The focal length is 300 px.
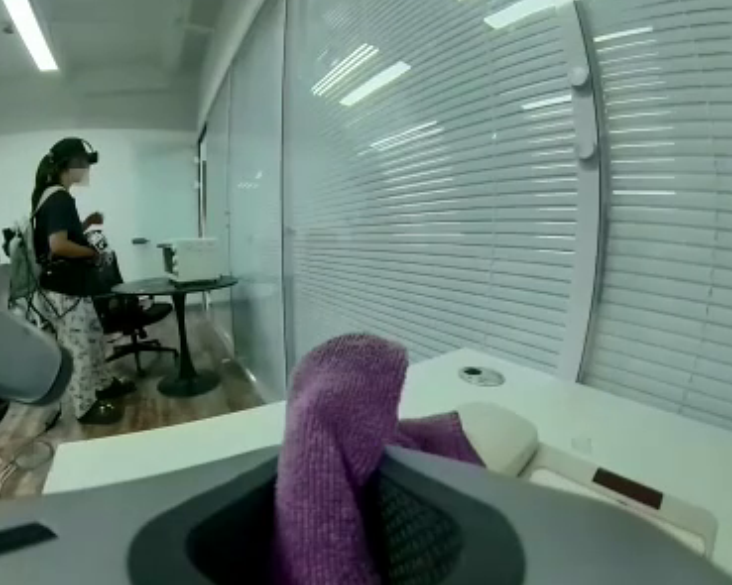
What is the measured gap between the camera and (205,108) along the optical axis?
9.138ft

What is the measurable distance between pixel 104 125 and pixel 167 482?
15.647ft

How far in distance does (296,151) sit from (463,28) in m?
0.769

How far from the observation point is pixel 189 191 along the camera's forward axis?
3.556 meters

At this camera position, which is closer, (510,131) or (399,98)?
(510,131)

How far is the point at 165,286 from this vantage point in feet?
5.098

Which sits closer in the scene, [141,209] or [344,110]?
[344,110]

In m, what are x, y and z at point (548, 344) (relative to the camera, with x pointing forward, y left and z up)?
(0.441, -0.288, -0.080)

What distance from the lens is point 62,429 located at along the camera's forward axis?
1105mm

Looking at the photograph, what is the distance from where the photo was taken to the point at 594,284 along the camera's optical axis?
37.6 cm

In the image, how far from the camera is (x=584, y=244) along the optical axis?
37.6 centimetres

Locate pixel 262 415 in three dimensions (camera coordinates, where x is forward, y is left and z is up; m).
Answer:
(0.304, 0.112, -0.137)

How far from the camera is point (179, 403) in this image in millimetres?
1603

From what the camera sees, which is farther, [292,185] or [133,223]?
[133,223]

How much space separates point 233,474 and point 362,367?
50 millimetres

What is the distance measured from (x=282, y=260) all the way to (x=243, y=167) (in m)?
0.862

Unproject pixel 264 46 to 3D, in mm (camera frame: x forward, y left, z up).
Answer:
(1292, 510, 1342)

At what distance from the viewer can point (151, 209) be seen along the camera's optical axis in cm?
327.7

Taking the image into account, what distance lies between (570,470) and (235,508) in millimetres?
170

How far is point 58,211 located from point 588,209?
2013 mm

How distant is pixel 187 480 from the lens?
62 mm

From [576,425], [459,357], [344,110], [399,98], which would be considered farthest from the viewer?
[344,110]

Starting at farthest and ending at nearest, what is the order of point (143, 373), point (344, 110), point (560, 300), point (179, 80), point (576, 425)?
point (179, 80) > point (143, 373) > point (344, 110) > point (560, 300) > point (576, 425)
